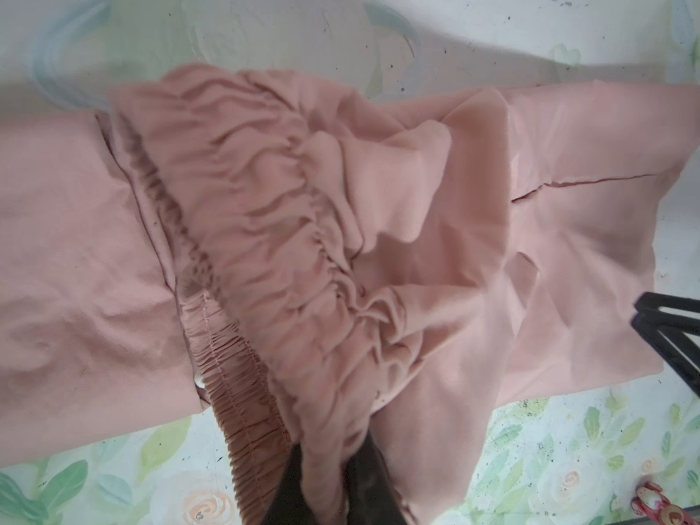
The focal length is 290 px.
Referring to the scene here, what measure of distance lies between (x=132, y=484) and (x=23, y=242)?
19.7 centimetres

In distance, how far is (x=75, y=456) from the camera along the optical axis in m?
0.220

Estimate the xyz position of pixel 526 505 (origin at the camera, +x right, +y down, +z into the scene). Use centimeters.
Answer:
(22.3, 28.9, 40.0)

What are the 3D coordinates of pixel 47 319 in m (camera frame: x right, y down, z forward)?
(-0.192, 0.034, 0.177)

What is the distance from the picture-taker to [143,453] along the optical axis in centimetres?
23.5

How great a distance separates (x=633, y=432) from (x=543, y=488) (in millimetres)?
160

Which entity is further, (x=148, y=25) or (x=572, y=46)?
(x=572, y=46)

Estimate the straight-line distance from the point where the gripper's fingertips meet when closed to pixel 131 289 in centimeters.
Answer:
17.2

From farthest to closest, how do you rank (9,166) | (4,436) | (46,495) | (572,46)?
(572,46), (46,495), (4,436), (9,166)

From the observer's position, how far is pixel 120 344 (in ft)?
0.625

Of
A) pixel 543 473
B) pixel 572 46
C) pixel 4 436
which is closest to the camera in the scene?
pixel 4 436

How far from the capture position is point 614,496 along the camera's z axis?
458mm

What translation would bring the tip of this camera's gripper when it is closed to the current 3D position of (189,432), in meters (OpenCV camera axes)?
(-0.129, 0.085, 0.149)

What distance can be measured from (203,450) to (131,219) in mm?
191

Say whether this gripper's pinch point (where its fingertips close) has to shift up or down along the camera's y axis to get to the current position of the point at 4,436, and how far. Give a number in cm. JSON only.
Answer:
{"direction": "down", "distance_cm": 5.1}

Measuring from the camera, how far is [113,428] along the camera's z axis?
0.195 meters

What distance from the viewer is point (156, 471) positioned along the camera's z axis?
0.242 m

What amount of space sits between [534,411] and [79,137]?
48.8 cm

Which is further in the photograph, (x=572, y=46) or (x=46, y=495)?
(x=572, y=46)

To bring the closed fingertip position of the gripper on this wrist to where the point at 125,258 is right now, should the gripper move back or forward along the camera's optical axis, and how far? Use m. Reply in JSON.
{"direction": "forward", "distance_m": 0.087}

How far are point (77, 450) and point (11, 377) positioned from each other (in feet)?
0.281

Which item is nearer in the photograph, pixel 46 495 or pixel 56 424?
pixel 56 424

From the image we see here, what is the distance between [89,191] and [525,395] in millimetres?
408

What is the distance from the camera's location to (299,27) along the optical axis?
21.6 centimetres

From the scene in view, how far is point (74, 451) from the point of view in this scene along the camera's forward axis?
219 millimetres

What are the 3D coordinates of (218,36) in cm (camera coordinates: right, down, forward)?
(-9.4, -15.1, 20.1)

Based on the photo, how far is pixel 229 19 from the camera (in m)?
0.201
